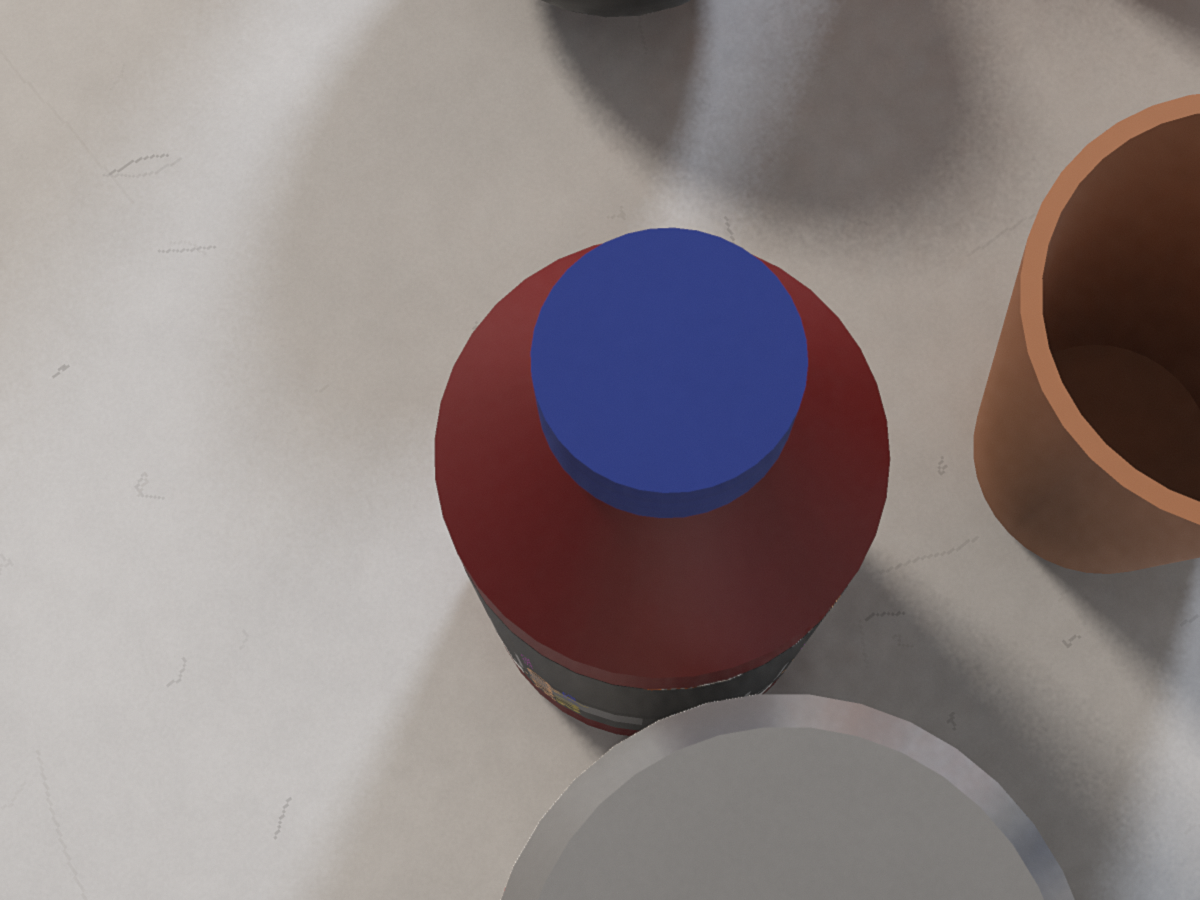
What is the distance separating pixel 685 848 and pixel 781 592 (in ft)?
0.132

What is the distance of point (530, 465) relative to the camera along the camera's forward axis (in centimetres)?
20.6

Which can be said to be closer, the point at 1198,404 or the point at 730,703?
the point at 730,703

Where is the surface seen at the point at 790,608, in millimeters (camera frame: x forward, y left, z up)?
(216, -24, -20)

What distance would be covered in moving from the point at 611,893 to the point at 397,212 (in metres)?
0.181

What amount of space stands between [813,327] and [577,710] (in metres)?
0.096

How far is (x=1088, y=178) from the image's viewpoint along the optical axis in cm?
24.6

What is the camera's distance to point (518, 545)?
21.2 centimetres

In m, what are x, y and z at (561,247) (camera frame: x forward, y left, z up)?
(0.331, 0.007, 0.039)

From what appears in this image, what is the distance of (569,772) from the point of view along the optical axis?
1.007 ft

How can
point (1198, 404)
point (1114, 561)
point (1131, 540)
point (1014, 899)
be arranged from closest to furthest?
point (1014, 899) → point (1131, 540) → point (1114, 561) → point (1198, 404)

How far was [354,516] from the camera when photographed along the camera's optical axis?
0.319 metres

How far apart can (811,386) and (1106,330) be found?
127 mm

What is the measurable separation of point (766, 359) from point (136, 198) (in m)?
0.188

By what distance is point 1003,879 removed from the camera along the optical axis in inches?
7.22

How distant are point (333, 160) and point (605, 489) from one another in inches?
6.62

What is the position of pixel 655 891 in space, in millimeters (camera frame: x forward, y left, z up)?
(184, -6, -47)

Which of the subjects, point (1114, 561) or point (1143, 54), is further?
point (1143, 54)

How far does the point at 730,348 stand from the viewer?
0.186 metres

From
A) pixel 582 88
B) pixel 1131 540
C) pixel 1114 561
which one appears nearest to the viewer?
pixel 1131 540

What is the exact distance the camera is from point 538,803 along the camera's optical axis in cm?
30.6

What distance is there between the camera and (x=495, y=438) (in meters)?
0.212

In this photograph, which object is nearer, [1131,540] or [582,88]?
[1131,540]
